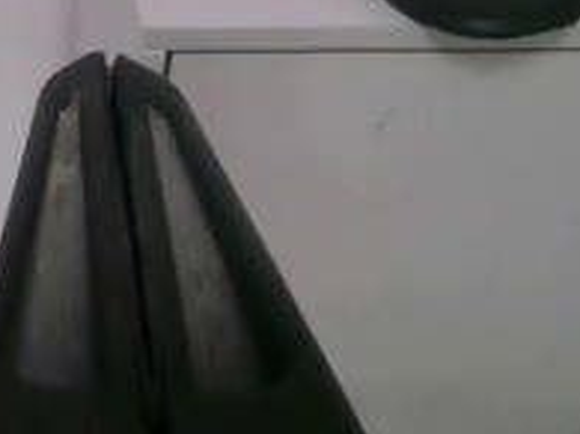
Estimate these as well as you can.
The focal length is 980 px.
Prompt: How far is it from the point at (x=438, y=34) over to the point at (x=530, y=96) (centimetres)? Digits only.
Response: 4.5

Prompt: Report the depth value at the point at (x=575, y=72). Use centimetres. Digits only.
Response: 32.5

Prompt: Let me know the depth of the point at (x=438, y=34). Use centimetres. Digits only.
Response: 29.8

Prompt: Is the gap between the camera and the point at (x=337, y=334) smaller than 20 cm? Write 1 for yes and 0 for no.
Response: 0

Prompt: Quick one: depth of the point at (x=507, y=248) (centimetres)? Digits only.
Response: 38.0

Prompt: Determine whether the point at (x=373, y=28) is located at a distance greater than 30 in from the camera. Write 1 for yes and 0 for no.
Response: 0

